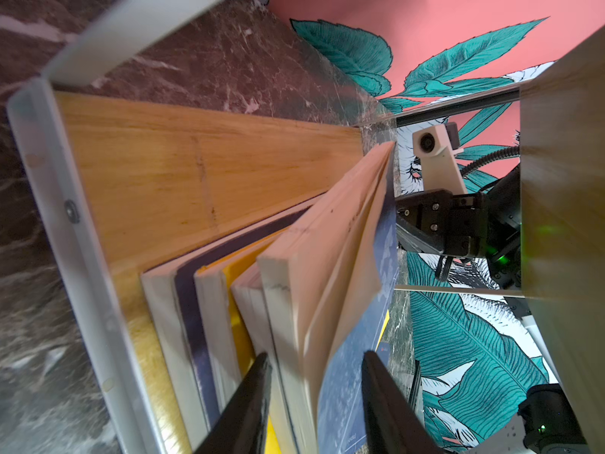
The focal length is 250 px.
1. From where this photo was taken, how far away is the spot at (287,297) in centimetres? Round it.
8 centimetres, roughly.
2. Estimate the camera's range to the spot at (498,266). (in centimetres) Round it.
31 centimetres from the camera.
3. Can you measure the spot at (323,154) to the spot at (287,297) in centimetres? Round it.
It's about 17 centimetres.
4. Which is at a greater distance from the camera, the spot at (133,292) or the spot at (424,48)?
Looks like the spot at (424,48).
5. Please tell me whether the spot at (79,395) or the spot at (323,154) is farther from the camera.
The spot at (323,154), by depth.
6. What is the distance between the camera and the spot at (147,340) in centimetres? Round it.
Around 10 centimetres.
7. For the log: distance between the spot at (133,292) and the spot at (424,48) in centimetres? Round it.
The distance is about 47 centimetres.
